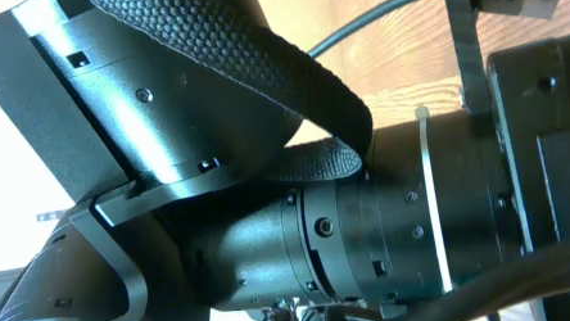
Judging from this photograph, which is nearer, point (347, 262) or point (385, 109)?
point (347, 262)

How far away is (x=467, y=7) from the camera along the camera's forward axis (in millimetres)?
109

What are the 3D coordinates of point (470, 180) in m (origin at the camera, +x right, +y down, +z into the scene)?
(0.048, 0.005, 0.103)

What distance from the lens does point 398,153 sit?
115 mm

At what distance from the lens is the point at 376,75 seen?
2.004 ft

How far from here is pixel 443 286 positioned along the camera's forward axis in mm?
111

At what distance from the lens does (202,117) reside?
0.10 metres

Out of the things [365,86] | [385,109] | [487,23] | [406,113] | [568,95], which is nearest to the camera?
[568,95]

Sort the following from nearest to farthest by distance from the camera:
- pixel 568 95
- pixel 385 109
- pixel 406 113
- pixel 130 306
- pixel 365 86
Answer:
pixel 568 95, pixel 130 306, pixel 406 113, pixel 385 109, pixel 365 86

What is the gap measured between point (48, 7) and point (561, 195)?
11.3 centimetres

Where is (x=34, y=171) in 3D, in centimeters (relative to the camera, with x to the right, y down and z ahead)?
(-47.2, 2.1, 82.3)

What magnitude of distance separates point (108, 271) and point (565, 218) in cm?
13.2

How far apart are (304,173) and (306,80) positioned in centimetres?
3.8

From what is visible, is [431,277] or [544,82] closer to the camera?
[544,82]

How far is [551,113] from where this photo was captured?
7.8cm

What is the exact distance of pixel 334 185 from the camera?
0.399 feet

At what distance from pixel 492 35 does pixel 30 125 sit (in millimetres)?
290

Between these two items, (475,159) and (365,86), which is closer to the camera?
(475,159)

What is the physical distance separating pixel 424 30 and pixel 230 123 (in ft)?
1.19

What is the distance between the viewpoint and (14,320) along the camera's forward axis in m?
0.12

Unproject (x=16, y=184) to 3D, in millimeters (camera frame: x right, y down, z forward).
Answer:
(-504, 46, 820)

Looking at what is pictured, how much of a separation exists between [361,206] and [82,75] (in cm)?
7.8

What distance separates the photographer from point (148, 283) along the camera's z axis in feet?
0.41
